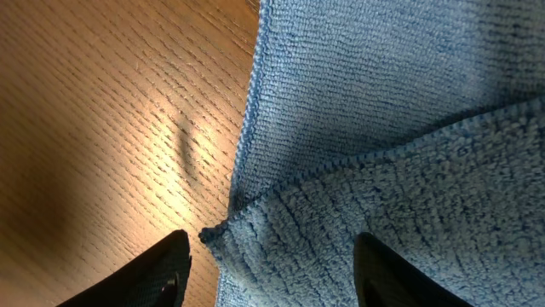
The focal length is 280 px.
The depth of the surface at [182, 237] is 9 cm.
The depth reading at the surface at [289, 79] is 9 cm.
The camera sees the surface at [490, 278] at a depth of 10 cm.
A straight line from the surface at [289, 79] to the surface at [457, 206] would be 7 cm long.
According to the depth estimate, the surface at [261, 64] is 10 cm from the camera.
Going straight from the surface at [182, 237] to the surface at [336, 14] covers 9 cm.
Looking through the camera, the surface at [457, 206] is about 9 cm away.
